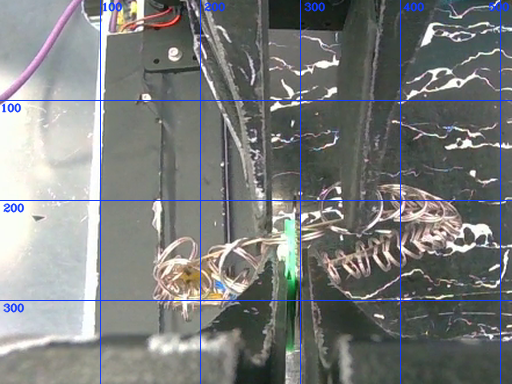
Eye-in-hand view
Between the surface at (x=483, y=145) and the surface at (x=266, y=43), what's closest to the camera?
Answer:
surface at (x=266, y=43)
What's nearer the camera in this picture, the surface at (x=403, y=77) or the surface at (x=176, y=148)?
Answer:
surface at (x=403, y=77)
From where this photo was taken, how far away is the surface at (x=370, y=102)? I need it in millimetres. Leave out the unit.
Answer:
125
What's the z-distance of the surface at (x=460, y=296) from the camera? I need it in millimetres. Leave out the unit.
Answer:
387
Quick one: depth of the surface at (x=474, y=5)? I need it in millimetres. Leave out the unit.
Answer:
469
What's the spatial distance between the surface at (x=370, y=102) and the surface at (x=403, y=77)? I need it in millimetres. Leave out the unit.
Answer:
11
